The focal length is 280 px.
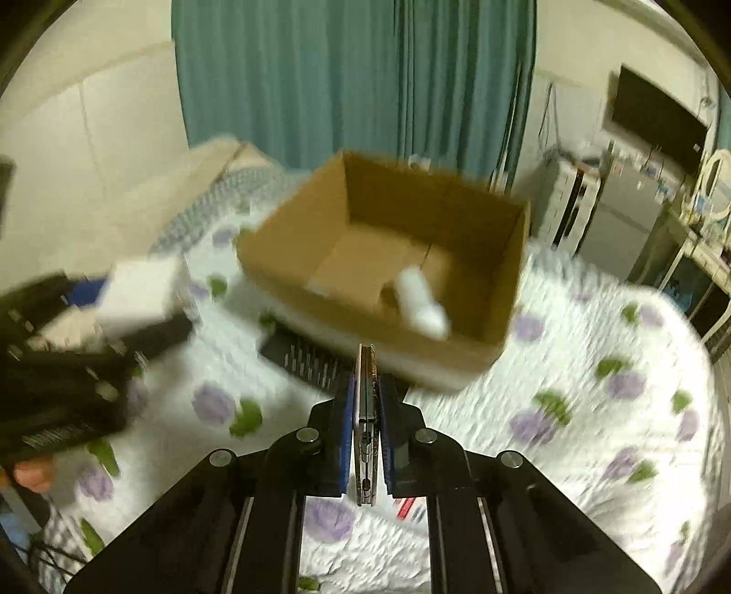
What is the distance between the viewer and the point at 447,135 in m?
1.684

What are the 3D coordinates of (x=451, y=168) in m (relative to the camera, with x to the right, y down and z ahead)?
(0.611, -0.989, 1.778)

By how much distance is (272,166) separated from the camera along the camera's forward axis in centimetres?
66.4

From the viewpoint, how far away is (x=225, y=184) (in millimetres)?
530

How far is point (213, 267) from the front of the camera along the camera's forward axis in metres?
0.343

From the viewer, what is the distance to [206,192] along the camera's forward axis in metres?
0.506

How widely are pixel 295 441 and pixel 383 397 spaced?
34 mm

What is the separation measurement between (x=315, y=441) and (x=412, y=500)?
0.155 m

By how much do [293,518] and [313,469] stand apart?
0.058 feet

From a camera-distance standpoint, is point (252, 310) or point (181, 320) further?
point (252, 310)

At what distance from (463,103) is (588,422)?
2.039m

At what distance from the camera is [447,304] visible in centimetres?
29.9

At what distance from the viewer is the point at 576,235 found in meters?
1.220

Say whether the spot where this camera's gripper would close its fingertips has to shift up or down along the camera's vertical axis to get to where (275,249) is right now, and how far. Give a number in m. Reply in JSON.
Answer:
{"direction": "up", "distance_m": 0.091}

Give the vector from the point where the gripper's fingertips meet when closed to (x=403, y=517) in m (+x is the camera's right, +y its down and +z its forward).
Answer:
(0.027, 0.116, 0.033)

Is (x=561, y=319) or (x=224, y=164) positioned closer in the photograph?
(x=561, y=319)

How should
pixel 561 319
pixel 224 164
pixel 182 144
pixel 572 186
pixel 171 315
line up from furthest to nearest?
pixel 572 186 > pixel 182 144 > pixel 224 164 > pixel 561 319 > pixel 171 315

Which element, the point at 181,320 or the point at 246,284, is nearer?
the point at 181,320

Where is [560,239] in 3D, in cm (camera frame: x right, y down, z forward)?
(111.2, -38.8, 129.4)

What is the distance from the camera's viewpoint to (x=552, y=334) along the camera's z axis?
0.872 feet

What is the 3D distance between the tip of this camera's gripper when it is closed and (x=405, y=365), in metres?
0.102

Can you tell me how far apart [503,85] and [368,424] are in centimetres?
208.9

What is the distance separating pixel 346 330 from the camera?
21.8 cm

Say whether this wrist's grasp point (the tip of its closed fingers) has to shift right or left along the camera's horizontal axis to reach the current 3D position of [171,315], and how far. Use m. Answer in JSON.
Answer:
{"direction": "left", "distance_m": 0.094}

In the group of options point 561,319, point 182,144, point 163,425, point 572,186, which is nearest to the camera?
point 163,425

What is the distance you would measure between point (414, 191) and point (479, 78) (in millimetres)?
1817

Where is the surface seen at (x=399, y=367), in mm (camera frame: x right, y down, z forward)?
(28, 50, 233)
